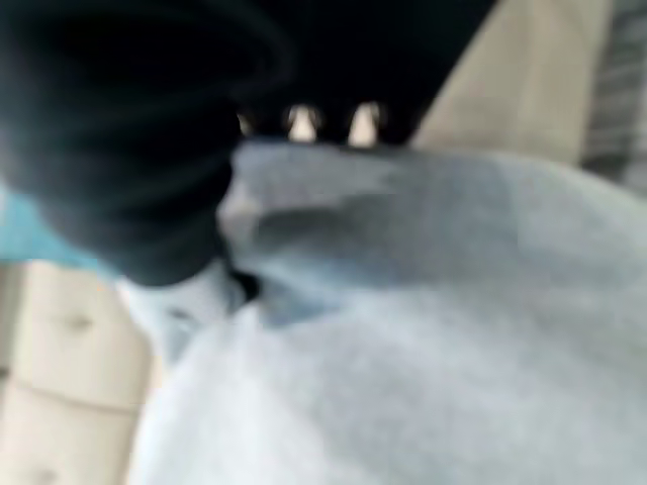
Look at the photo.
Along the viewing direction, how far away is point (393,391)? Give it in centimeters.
12.2
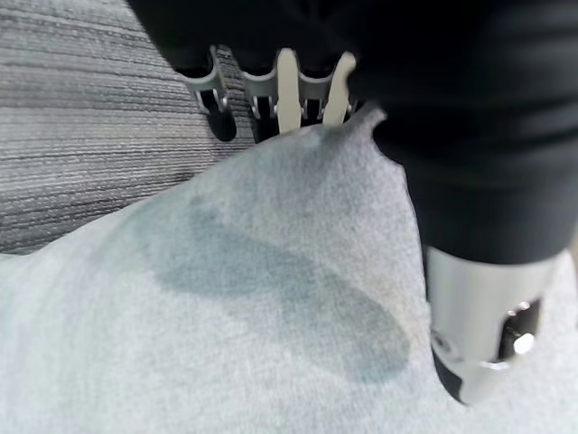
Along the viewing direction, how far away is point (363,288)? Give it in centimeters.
9.4
